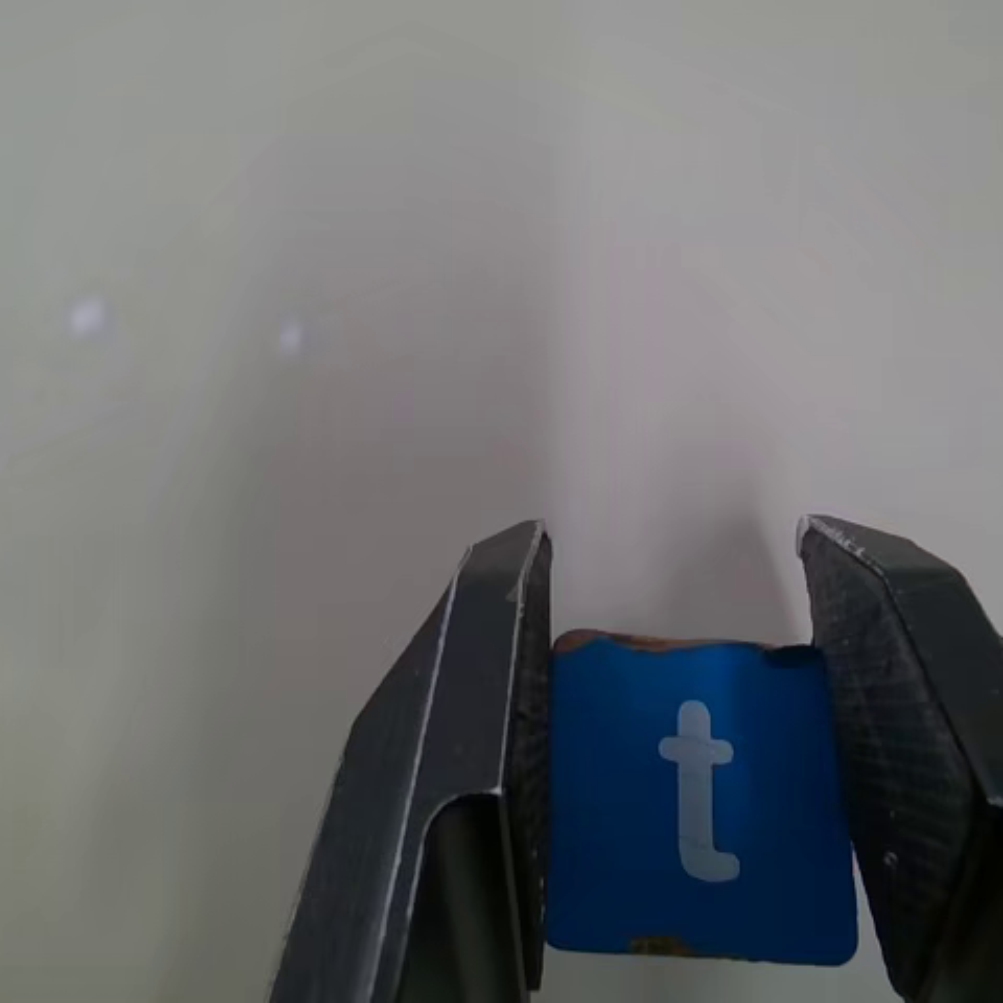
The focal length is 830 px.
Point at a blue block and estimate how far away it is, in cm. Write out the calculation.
Position in the image: (726, 868)
Edge pixels: (699, 954), (710, 645)
Size in the image = √((710 − 699)² + (954 − 645)²) = 309 px
Physical size ≈ 3.1 cm
Distance from the camera = focal length × physical size / size in the image = 830 × 3.1 / 309 = 8.3 cm
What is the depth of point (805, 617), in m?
0.114
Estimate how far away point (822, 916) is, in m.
0.082
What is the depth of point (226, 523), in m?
0.120
